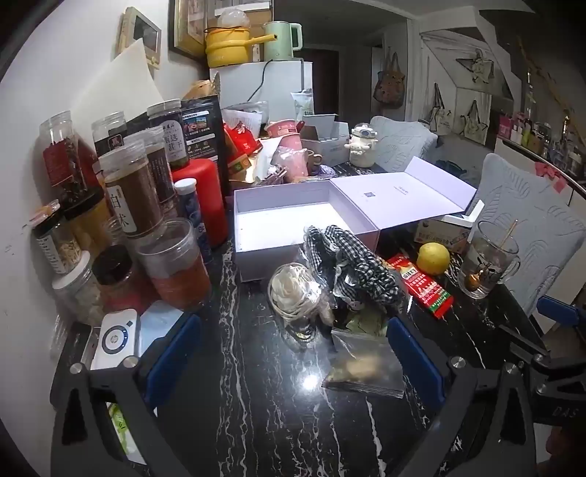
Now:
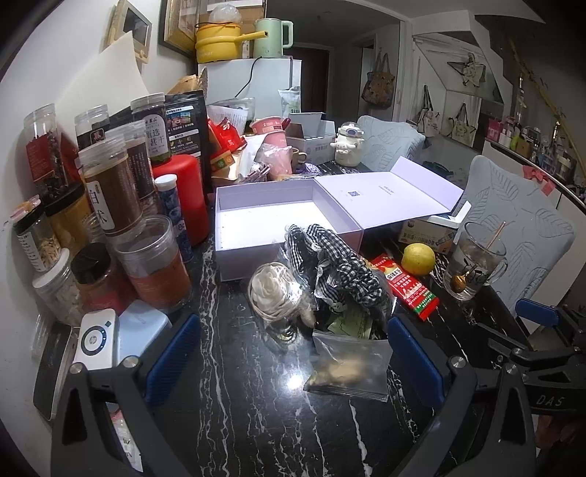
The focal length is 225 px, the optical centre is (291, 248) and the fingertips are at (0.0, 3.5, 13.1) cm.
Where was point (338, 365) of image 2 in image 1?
[356, 362]
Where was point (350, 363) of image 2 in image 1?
[367, 360]
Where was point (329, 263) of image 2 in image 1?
[347, 263]
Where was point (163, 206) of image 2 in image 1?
[183, 209]
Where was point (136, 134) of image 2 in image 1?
[155, 140]
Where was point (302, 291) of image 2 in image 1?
[321, 290]
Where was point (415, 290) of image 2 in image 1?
[430, 289]
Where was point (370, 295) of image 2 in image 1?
[387, 293]
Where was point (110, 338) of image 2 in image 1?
[131, 337]
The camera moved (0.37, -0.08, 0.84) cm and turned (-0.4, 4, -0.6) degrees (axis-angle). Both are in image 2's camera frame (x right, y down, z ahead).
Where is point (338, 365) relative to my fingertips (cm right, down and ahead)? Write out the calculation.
Same point in image 1: (356, 362)
Lens distortion: too large to triangulate
Depth by eye ≈ 19.9 cm
Right of the camera ≈ 4.7 cm
Down from the camera ≈ 11.6 cm
From the fingertips = (right, down, depth) − fingertips = (4.7, 11.6, 19.9) − (0.0, 3.5, 13.1) = (4.7, 8.1, 6.8) cm
If I closed now, would that point be between the fingertips? no
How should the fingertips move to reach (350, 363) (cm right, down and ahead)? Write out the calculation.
Same point in image 1: (367, 360)
Lens distortion: too large to triangulate
Depth by eye ≈ 19.8 cm
Right of the camera ≈ 5.8 cm
Down from the camera ≈ 11.5 cm
From the fingertips = (right, down, depth) − fingertips = (5.8, 11.5, 19.8) − (0.0, 3.5, 13.1) = (5.8, 8.0, 6.7) cm
If I closed now, would that point be between the fingertips? no
